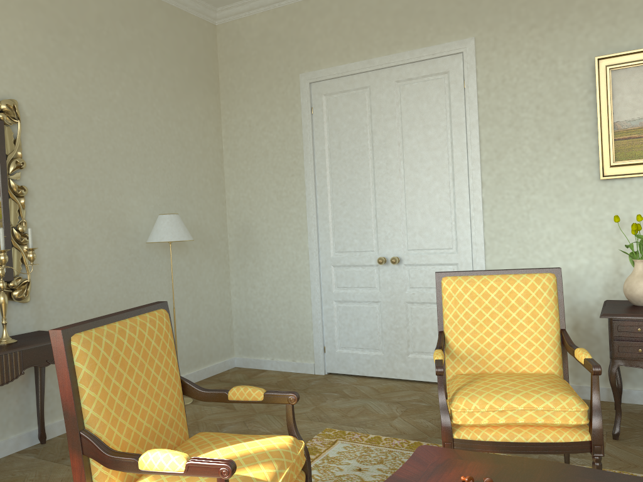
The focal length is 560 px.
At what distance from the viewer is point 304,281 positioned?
17.3 feet

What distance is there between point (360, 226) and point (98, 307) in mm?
2273

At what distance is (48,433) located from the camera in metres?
3.87

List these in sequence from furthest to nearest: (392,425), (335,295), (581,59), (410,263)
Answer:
1. (335,295)
2. (410,263)
3. (581,59)
4. (392,425)

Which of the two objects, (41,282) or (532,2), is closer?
(41,282)

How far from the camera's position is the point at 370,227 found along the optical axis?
4949 mm

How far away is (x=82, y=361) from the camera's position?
1781 mm

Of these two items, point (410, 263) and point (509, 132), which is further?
point (410, 263)

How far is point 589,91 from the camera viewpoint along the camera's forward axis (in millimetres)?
4045

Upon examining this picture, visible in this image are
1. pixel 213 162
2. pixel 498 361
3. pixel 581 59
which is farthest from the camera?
pixel 213 162

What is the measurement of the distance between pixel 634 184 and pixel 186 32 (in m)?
4.05

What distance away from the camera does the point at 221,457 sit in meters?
1.94

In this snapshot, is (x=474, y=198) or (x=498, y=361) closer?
(x=498, y=361)

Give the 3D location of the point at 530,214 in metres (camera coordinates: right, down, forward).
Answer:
(1.61, -0.20, 4.28)

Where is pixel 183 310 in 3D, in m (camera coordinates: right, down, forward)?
(-1.26, 0.64, 5.10)

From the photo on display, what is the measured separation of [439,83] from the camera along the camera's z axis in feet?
15.1

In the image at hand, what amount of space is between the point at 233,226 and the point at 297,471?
3.83 meters

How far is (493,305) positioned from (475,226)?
1578 mm

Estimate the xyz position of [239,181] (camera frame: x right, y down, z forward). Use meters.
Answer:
(-0.82, -0.60, 5.60)

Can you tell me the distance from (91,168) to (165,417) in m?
2.73

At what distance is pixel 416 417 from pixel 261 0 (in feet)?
13.1

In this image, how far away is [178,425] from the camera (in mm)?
2231

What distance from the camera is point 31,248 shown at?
11.2ft
